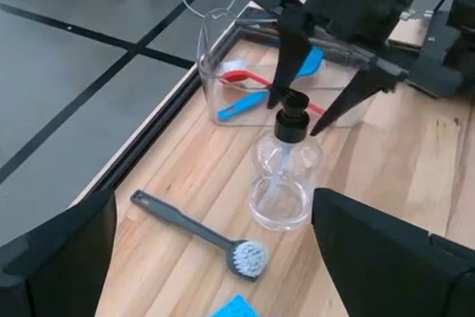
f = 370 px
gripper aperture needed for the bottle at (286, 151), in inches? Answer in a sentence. The bottle at (286, 151) measures 2.6 in across.
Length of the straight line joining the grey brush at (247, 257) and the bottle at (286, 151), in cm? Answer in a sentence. The segment joining the grey brush at (247, 257) and the bottle at (286, 151) has a length of 12.4 cm.
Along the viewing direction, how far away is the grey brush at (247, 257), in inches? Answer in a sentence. The grey brush at (247, 257) lies at roughly 15.4 in from the camera.
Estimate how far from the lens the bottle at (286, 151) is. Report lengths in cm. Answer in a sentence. Seen from the camera, the bottle at (286, 151) lies at a depth of 35.5 cm.
